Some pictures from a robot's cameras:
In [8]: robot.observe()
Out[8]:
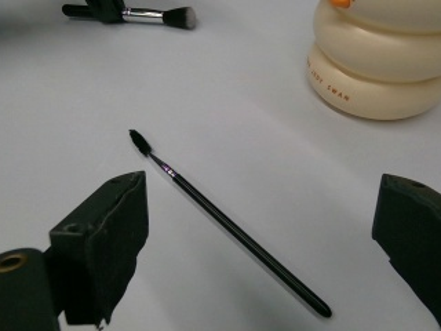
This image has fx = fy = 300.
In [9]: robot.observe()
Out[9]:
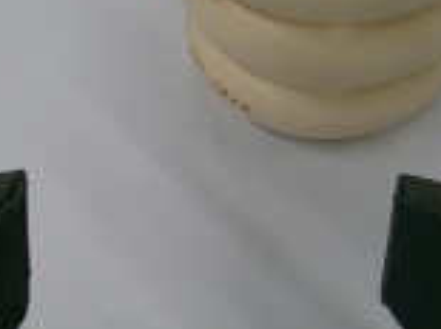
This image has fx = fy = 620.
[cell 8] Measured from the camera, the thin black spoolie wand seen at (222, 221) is 171 millimetres away.
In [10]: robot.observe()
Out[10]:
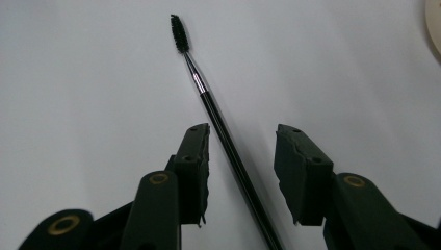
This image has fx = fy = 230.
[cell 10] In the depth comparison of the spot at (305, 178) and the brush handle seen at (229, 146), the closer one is the spot at (305, 178).
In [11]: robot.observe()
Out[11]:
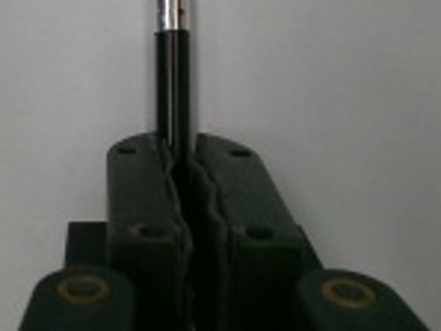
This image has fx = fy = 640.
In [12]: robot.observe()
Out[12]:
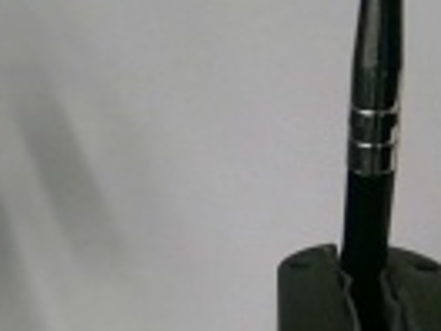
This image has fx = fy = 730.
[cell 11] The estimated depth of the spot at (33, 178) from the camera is 105 millimetres.
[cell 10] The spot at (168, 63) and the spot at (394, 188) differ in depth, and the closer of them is the spot at (394, 188).
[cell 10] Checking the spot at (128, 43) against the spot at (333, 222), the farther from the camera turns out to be the spot at (128, 43).
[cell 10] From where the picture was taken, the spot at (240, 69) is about 133 millimetres away.
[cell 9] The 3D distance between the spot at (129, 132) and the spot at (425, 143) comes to 110 millimetres.
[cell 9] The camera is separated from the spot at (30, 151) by 242 millimetres.
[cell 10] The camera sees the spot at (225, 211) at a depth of 119 millimetres.
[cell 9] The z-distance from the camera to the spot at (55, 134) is 245 millimetres.
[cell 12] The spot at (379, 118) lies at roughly 95 millimetres from the camera.
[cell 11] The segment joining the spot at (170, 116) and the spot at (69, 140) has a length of 21 millimetres.
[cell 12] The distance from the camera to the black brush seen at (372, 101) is 94 millimetres.
